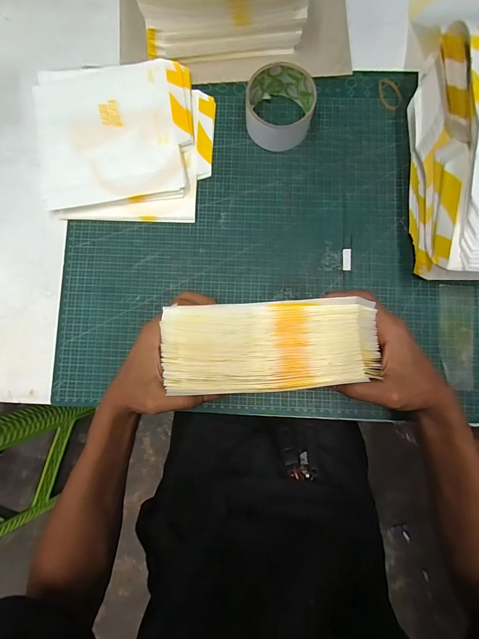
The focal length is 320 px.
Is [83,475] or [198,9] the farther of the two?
[198,9]

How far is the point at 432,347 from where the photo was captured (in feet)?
1.273

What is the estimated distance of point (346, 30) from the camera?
441 millimetres

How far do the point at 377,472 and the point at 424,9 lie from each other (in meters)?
1.103

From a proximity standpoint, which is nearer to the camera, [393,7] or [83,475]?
[83,475]

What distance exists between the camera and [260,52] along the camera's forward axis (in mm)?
427

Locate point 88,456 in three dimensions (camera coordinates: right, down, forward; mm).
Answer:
(-154, 140, 328)

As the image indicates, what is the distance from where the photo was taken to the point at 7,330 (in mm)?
409

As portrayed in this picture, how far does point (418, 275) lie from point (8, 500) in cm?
131.9

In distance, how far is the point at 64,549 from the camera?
12.87 inches

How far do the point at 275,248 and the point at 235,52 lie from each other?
0.887ft

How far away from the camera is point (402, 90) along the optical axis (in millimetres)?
419

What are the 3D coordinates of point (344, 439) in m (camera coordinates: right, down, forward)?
(0.169, 0.193, 0.517)

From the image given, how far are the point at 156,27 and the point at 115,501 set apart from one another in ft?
1.837

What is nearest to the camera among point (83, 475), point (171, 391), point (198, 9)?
point (171, 391)

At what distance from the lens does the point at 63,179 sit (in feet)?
1.297

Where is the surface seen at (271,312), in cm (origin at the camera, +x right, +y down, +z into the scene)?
(2.8, -0.6, 28.1)

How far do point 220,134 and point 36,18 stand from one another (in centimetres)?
33.7

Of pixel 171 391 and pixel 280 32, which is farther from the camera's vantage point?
pixel 280 32

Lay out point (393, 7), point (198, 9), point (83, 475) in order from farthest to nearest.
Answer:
point (393, 7), point (198, 9), point (83, 475)

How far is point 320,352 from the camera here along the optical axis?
27.9cm

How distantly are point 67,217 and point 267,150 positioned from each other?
0.272m

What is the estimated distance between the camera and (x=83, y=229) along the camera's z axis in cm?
41.1
